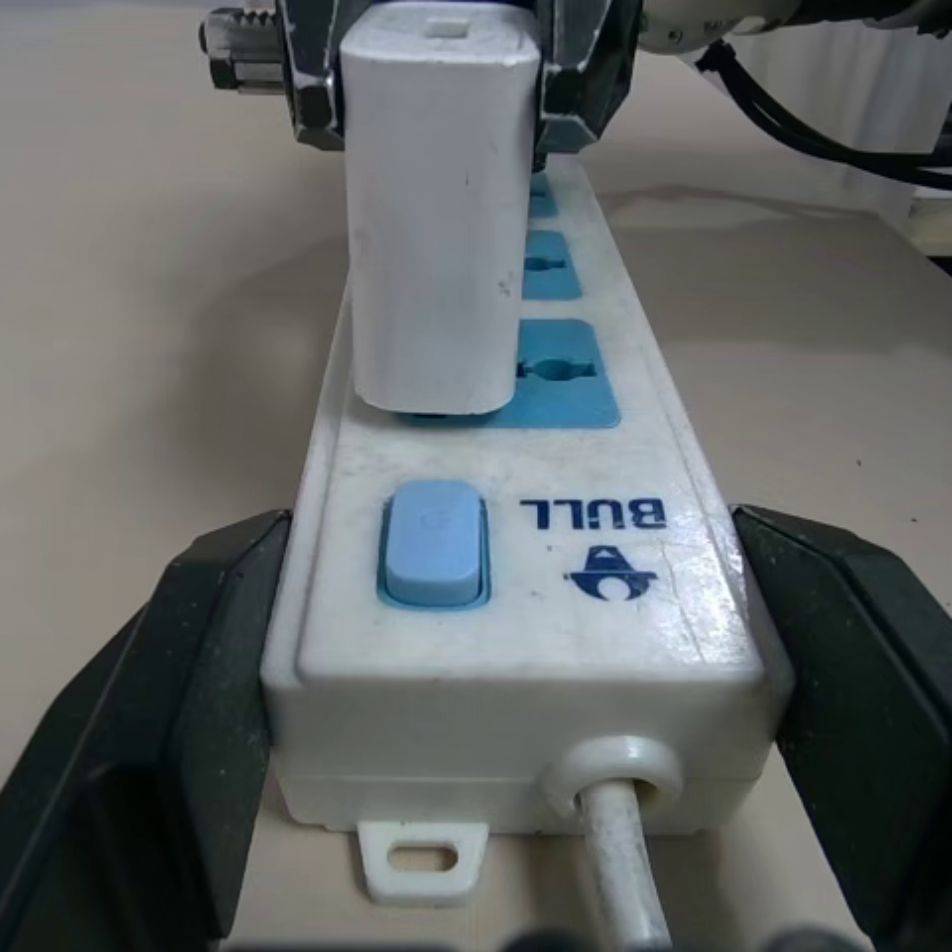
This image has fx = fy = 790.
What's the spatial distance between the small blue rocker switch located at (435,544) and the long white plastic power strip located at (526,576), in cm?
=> 1.1cm.
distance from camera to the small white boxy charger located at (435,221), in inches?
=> 3.5in.
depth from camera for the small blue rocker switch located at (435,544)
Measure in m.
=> 0.090m.
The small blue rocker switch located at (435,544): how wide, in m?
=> 0.013m.
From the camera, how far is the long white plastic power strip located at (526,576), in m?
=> 0.091m.
